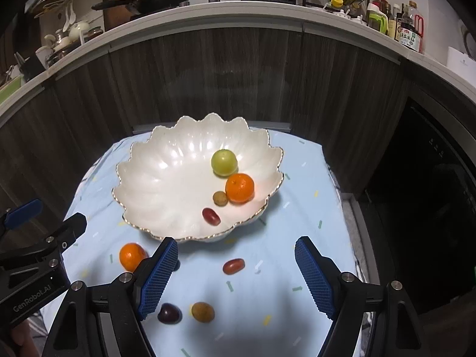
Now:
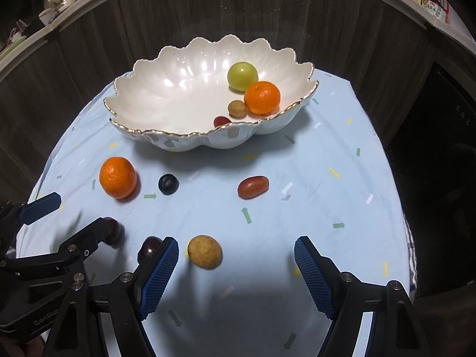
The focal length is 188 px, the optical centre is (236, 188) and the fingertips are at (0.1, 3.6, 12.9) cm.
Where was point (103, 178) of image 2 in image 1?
[124, 261]
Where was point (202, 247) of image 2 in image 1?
[201, 310]
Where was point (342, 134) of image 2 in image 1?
[307, 209]
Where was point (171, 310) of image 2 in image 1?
[182, 348]
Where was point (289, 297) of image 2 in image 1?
[262, 339]
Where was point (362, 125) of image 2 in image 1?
[328, 195]
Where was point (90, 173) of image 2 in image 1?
[106, 248]
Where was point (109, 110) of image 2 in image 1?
[118, 202]
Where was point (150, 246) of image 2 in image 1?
[166, 310]
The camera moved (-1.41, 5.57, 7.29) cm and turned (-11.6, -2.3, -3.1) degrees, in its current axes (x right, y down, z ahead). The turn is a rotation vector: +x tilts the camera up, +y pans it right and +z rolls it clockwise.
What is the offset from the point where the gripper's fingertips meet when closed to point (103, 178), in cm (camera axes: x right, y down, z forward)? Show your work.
Match in image 1: (124, 261)
Lens distortion: too large to triangulate
Depth ≈ 15.4 cm
Right of the camera ≈ -13.3 cm
Down from the camera ≈ -1.0 cm
From the fingertips = (right, down, depth) − fingertips = (-13.3, -1.0, 15.4) − (0.1, 3.6, 12.9) = (-13.4, -4.6, 2.5) cm
Would closing now pinch that exact spot? no
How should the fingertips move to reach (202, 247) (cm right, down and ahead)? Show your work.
Match in image 1: (201, 310)
Lens distortion: too large to triangulate
Depth ≈ 13.6 cm
Right of the camera = (x − centre x) × depth ÷ focal length = (202 − 236) × 13.6 ÷ 188 = -2.5 cm
Down from the camera = (y − centre y) × depth ÷ focal length = (247 − 188) × 13.6 ÷ 188 = 4.3 cm
From the fingertips = (right, down, depth) − fingertips = (-2.5, 4.3, 13.6) − (0.1, 3.6, 12.9) = (-2.6, 0.7, 0.7) cm
Would closing now pinch that exact spot? maybe
